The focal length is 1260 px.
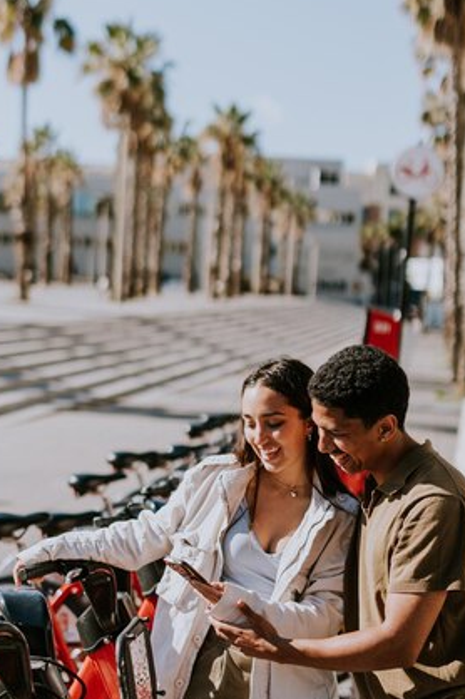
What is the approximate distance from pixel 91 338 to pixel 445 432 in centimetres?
1337

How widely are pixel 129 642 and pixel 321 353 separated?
4102 cm

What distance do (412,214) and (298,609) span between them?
9.13 m

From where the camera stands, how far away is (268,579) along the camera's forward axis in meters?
3.26

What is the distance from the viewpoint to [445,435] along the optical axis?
19954 mm

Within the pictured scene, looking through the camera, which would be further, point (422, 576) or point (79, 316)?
point (79, 316)

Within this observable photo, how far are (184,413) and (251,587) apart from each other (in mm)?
17837

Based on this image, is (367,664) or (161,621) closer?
(367,664)

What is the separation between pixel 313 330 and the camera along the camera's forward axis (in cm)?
6132

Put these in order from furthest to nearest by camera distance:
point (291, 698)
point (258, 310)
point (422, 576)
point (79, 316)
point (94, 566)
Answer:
point (258, 310)
point (79, 316)
point (94, 566)
point (291, 698)
point (422, 576)

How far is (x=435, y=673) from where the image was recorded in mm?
2716

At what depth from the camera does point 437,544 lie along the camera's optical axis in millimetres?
2623

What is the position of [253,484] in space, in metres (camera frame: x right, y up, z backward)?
(0.06, -0.37, -3.44)

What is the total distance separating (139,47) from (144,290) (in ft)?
57.4

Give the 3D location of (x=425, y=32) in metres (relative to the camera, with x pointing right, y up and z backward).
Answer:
(4.91, 8.06, -32.72)

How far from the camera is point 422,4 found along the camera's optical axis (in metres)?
32.6

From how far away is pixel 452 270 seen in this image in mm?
33452

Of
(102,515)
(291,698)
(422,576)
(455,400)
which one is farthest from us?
(455,400)

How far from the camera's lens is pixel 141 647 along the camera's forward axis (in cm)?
299

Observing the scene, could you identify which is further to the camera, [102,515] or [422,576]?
[102,515]

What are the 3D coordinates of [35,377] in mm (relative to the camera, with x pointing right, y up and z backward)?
(-3625, -508, -23191)

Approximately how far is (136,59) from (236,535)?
5406 centimetres

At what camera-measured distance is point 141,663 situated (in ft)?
9.81
